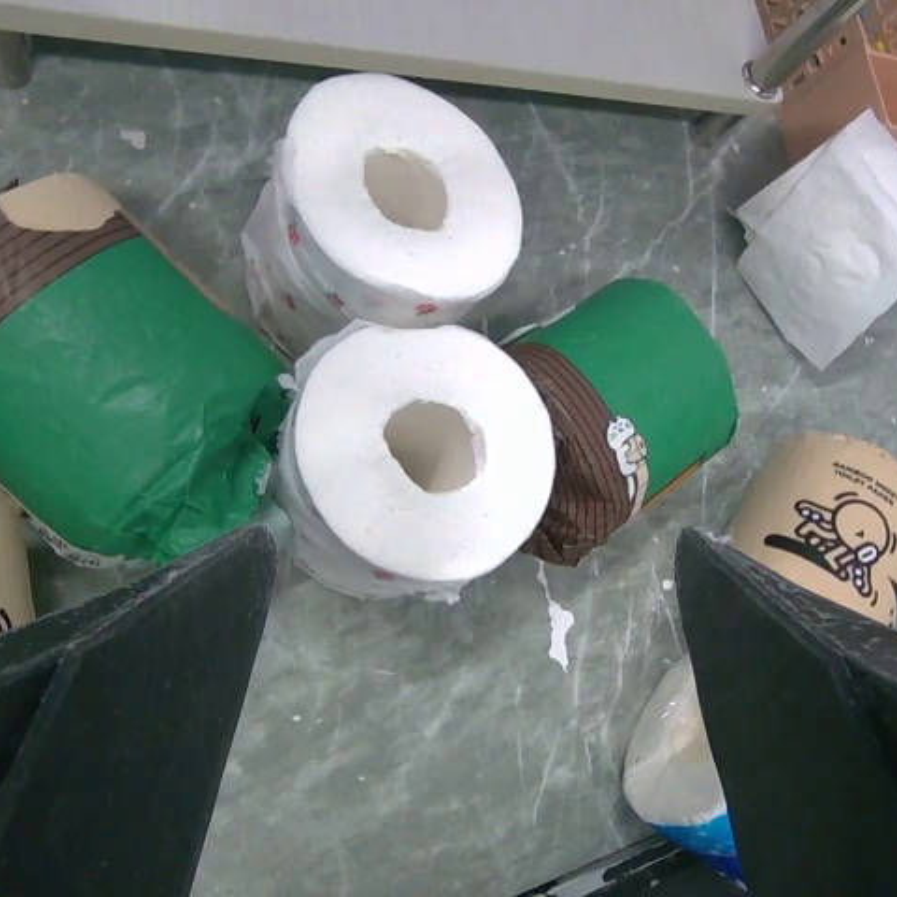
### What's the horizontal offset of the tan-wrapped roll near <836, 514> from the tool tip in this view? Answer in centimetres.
18.4 centimetres to the right.

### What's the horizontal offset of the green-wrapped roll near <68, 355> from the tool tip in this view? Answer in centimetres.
15.6 centimetres to the left.

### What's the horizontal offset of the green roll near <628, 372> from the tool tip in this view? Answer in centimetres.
5.9 centimetres to the right.

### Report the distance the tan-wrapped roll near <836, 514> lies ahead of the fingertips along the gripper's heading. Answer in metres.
0.156 metres.

